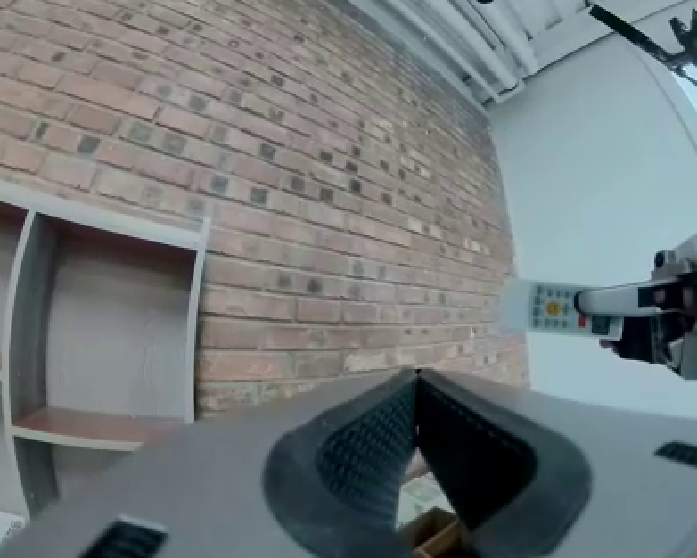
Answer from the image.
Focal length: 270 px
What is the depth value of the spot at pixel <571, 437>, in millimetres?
Roughly 49 mm.
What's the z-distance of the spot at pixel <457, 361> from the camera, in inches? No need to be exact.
It's roughly 34 in from the lens.
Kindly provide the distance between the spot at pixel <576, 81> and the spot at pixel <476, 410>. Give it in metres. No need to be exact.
About 1.99 m, straight-line.
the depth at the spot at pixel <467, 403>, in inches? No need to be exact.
Roughly 3 in.
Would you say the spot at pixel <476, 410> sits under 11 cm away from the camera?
yes
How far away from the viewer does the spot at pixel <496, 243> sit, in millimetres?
The depth is 1185 mm.
